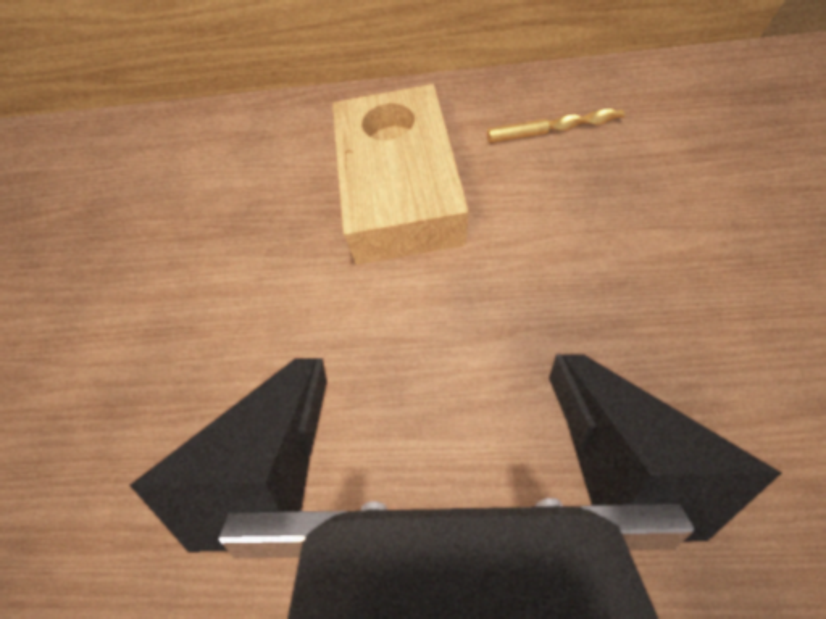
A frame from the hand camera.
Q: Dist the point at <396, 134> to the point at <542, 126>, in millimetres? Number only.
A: 133
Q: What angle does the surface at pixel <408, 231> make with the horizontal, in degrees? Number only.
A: 89
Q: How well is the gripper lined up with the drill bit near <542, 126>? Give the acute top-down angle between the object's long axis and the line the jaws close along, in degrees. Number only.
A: 6
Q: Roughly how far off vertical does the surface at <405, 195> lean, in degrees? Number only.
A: 90
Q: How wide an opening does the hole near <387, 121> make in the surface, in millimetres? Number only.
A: 45
